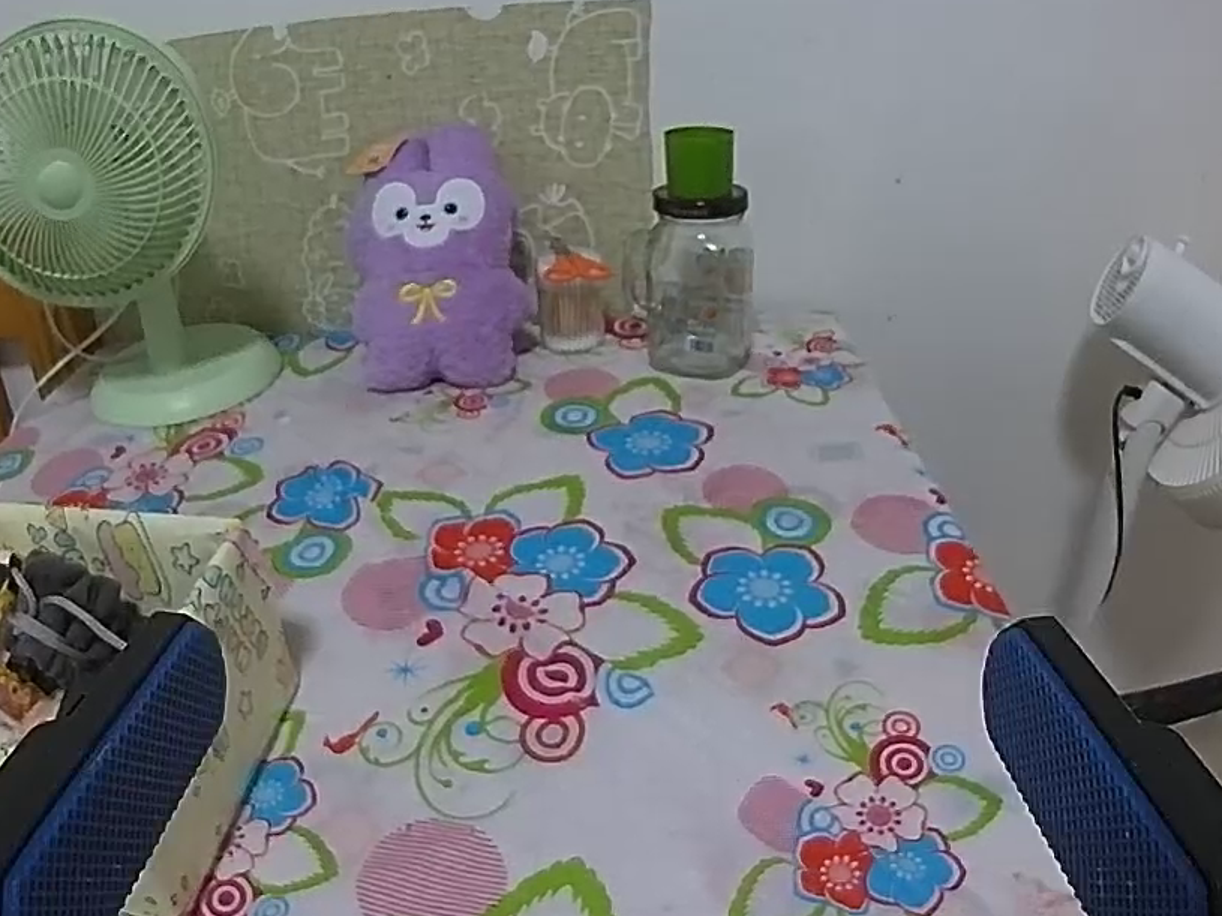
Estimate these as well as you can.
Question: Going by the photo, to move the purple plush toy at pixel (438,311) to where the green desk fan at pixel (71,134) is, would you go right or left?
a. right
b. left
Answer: b. left

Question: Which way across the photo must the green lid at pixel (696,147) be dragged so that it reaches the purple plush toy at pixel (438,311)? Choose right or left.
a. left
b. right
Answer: a. left

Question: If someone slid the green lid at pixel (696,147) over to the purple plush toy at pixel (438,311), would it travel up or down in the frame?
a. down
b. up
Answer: a. down

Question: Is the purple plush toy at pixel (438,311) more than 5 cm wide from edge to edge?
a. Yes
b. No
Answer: a. Yes

